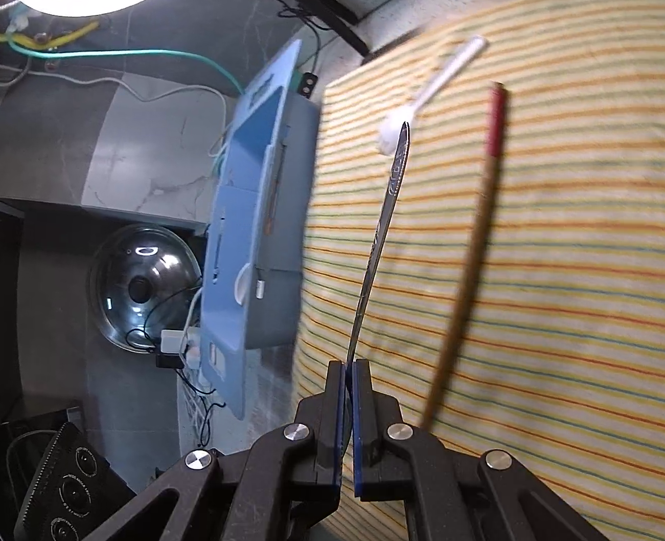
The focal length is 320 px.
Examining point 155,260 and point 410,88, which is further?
point 155,260

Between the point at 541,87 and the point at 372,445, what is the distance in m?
0.17

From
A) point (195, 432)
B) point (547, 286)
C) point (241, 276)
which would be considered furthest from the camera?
point (195, 432)

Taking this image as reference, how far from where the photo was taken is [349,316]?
0.714 feet

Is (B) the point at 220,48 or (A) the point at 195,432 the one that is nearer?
(B) the point at 220,48

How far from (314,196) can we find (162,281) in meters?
0.56

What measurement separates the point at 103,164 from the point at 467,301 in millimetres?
641

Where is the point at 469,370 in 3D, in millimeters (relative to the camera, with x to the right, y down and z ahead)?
(66, 48, 136)

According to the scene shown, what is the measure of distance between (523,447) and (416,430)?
0.07m

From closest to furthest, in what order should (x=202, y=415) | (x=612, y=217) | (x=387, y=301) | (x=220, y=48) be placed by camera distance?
1. (x=612, y=217)
2. (x=387, y=301)
3. (x=220, y=48)
4. (x=202, y=415)

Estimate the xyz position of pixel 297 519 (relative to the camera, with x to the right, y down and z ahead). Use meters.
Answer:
(-0.016, 0.101, 0.099)

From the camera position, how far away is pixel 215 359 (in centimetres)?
33.4

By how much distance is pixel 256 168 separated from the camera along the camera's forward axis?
0.42 m

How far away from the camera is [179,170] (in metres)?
0.56

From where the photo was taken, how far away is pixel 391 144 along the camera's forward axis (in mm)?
200

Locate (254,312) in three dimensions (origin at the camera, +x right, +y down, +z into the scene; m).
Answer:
(-0.066, 0.035, 0.259)

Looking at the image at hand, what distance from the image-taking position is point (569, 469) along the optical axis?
82 millimetres

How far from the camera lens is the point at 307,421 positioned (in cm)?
8.4

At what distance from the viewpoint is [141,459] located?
2.296 feet

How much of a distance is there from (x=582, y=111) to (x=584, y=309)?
9.0 centimetres

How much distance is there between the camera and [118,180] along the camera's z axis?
48.8cm

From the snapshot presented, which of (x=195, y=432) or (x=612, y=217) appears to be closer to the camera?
(x=612, y=217)

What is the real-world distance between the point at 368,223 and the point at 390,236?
2.5 cm
